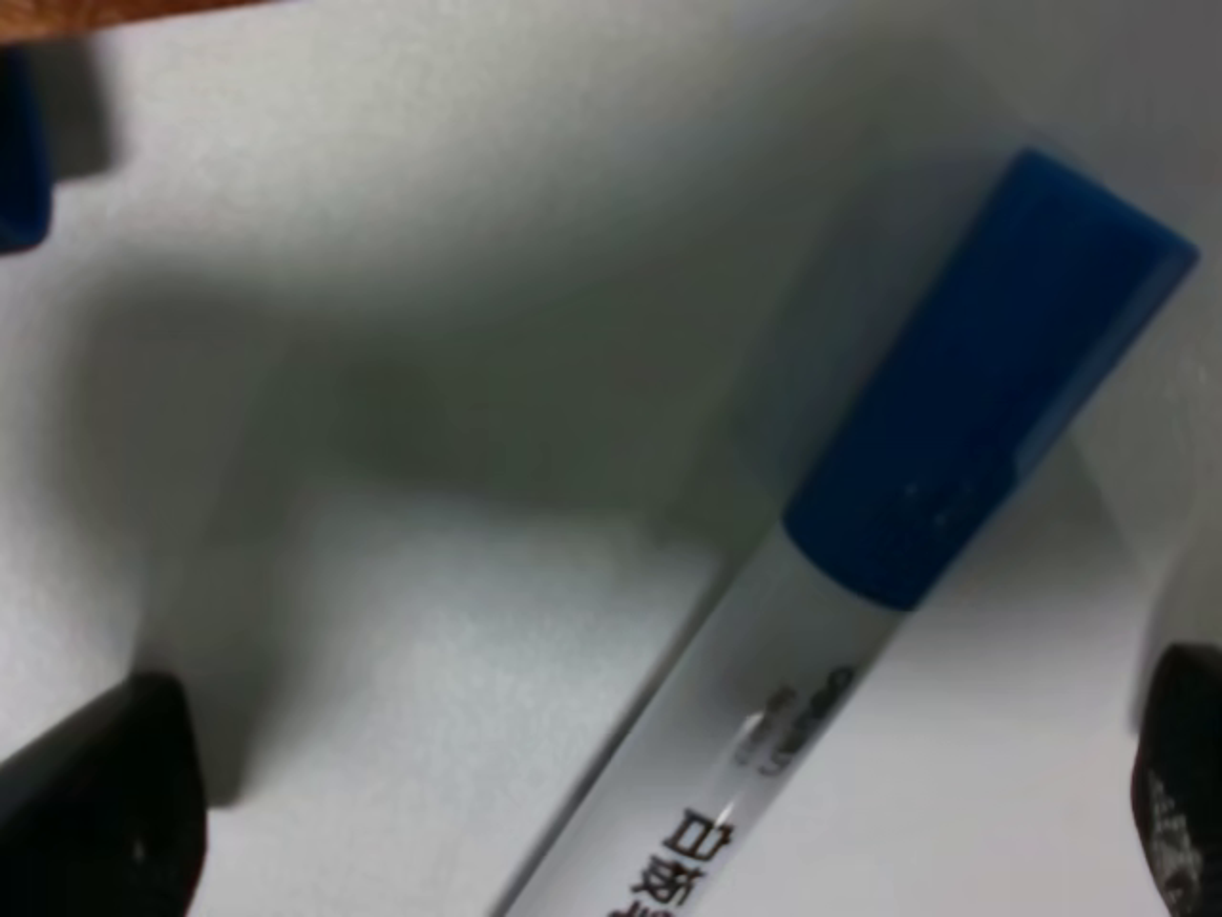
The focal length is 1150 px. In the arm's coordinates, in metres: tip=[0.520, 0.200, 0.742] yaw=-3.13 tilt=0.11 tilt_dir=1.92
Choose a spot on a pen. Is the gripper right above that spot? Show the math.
Pen: pixel (841, 633)
Going straight down, the gripper lands at: (652, 748)
Error right in the picture: about 0.016 m
Error up in the picture: about 0.023 m
Picture right, in the arm's axes = (cos(yaw), sin(yaw)) = (cos(-3.13), sin(-3.13)) = (-1.000, -0.012)
Picture up, in the arm's axes = (-sin(yaw), cos(yaw)) = (0.012, -1.000)
Move = error right * picture right + error up * picture up = 0.016 * (-1.000, -0.012) + 0.023 * (0.012, -1.000) = (-0.016, -0.023) m
Goal = tip + move = (0.520, 0.200) + (-0.016, -0.023) = (0.504, 0.177) m
Distance to move = sqrt((-0.016)^2 + (-0.023)^2) = 0.028 m
Lined up (within 0.02 m)? 0.028 >= 0.02, so no
